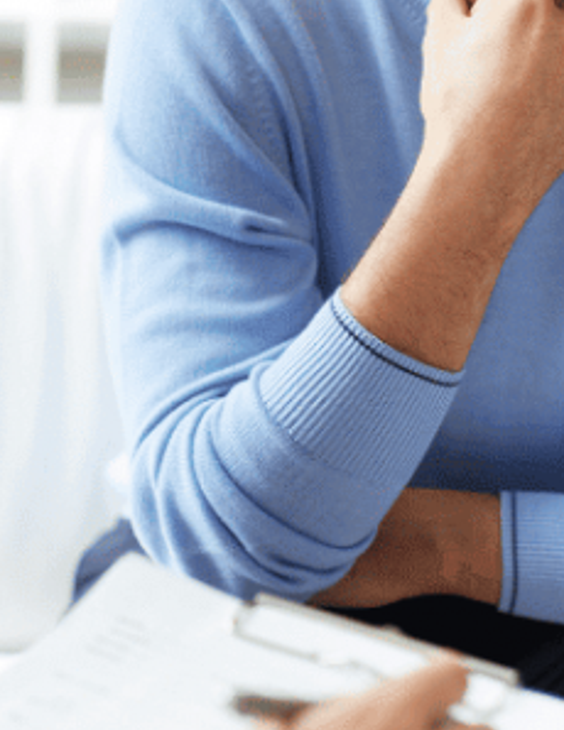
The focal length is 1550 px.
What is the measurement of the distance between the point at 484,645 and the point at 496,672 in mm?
461

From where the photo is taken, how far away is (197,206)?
104cm

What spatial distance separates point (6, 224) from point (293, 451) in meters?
0.57

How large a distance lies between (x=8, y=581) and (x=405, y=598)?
1.46ft

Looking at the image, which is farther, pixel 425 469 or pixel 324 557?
pixel 425 469

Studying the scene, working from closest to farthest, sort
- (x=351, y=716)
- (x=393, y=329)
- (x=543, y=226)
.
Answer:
(x=351, y=716) → (x=393, y=329) → (x=543, y=226)

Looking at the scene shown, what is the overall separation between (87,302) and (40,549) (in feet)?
0.74

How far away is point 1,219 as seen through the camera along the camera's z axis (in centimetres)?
142

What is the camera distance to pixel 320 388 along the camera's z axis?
931 mm

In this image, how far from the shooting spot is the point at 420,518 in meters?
1.06

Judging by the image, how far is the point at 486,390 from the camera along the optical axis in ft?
3.78

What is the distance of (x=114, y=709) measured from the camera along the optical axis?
645mm

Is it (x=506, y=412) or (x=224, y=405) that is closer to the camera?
(x=224, y=405)

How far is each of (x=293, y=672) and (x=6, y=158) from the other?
0.89 meters

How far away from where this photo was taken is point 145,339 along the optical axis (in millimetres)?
1033

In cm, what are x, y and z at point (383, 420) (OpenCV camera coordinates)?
(6, 3, 93)

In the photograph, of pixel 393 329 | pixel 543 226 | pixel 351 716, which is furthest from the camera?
pixel 543 226

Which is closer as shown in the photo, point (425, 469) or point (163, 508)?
point (163, 508)

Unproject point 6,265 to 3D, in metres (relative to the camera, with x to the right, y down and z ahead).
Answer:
(-0.25, -0.09, 1.41)

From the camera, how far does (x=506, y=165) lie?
38.5 inches

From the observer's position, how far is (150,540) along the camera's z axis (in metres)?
1.04

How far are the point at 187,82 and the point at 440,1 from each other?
19 centimetres

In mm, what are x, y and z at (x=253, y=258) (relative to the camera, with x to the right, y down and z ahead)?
(-19, -72, 1047)
